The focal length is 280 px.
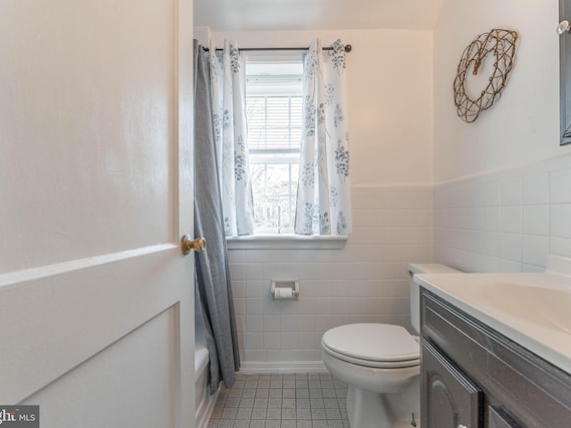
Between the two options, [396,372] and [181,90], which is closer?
[181,90]

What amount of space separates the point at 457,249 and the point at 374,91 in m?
1.06

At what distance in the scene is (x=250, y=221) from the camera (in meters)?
1.71

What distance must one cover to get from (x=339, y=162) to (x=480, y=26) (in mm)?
903

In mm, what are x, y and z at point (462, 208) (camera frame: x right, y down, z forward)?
(908, -26, 1406)

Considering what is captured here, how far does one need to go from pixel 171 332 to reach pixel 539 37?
153 cm

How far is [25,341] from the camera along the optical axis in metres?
0.35

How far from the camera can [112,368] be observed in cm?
51

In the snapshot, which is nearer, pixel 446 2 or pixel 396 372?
pixel 396 372

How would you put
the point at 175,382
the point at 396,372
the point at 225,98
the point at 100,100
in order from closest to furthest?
1. the point at 100,100
2. the point at 175,382
3. the point at 396,372
4. the point at 225,98

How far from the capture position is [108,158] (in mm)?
514

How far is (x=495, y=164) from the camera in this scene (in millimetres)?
1174

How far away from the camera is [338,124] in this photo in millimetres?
1678

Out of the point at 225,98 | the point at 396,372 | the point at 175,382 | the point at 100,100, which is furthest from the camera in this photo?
the point at 225,98

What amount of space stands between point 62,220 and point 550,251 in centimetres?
131

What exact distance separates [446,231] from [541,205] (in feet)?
2.12

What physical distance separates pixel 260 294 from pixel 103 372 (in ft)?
4.27

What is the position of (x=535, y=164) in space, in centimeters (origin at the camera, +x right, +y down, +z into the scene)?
(88, -17, 96)

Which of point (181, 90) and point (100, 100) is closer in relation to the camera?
point (100, 100)

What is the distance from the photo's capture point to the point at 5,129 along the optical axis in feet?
1.13

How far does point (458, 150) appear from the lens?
1459 mm

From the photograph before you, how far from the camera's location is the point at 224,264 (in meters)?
1.55

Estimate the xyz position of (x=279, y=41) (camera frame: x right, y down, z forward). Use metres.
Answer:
(-0.04, -1.09, 1.76)
